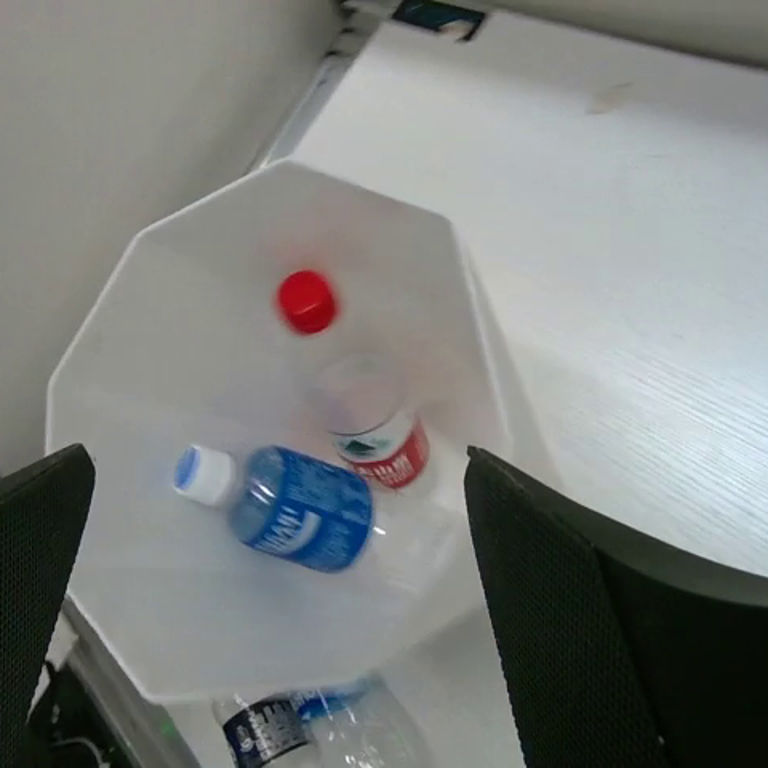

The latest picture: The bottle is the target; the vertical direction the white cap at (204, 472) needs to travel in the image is down.
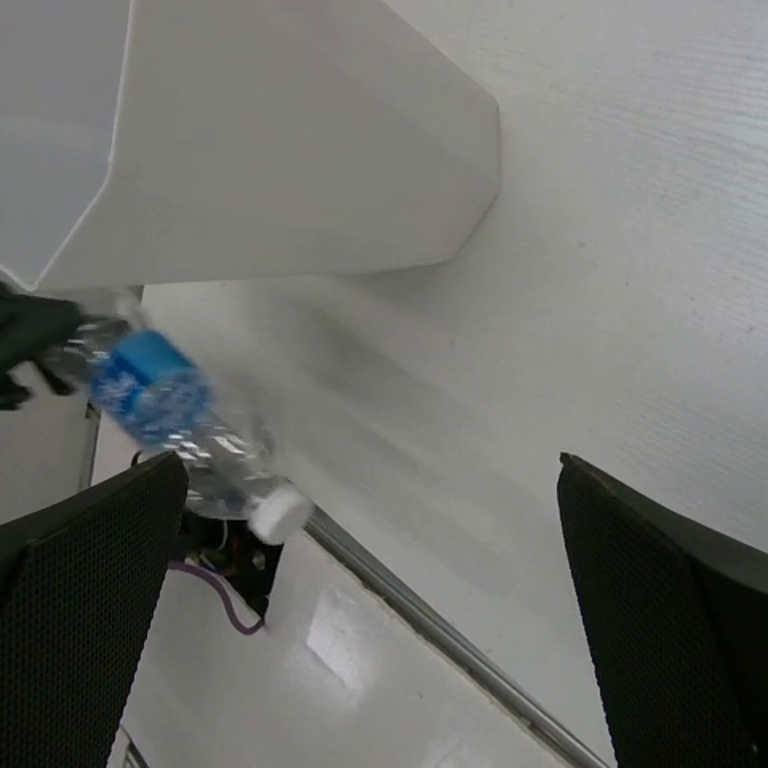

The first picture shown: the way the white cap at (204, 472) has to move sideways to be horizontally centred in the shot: right.
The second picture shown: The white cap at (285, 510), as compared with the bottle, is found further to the right in the image.
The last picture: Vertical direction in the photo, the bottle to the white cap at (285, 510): down.
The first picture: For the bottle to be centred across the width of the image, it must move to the right.
